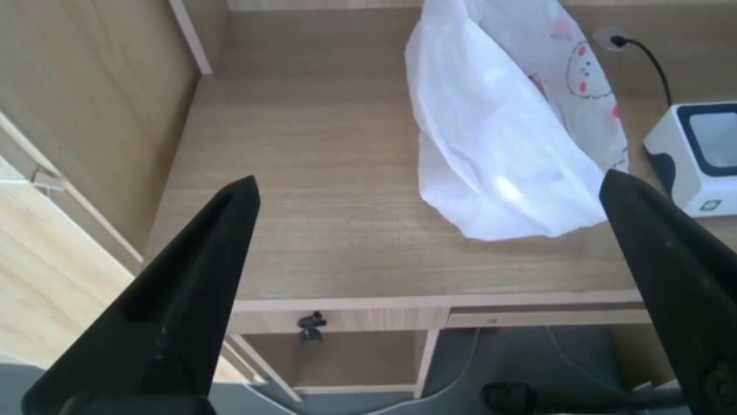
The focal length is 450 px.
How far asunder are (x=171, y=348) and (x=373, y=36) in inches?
23.80

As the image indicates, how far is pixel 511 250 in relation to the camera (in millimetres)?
438

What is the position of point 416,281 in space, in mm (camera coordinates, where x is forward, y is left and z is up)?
(422, -43, -69)

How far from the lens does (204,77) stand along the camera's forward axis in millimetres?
581

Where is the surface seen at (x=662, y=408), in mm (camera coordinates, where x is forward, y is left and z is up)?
(961, -631, -433)

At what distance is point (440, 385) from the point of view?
3.298 ft

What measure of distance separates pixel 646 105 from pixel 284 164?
43.7 centimetres

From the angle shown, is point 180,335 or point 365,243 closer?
point 180,335

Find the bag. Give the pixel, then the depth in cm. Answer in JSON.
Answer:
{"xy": [509, 104], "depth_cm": 39.0}

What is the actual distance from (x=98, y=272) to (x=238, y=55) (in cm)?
31.4

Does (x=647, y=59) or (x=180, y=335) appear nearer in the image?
(x=180, y=335)

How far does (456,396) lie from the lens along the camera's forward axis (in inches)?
39.15

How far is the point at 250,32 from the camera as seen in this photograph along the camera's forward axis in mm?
633

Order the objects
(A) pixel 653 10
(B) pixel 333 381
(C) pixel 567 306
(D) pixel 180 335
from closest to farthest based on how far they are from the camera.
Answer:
(D) pixel 180 335 < (C) pixel 567 306 < (A) pixel 653 10 < (B) pixel 333 381

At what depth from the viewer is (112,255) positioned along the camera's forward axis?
18.66 inches

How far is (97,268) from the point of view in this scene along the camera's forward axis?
0.501 metres

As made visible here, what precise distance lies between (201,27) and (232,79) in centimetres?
6.8

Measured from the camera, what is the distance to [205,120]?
21.32 inches
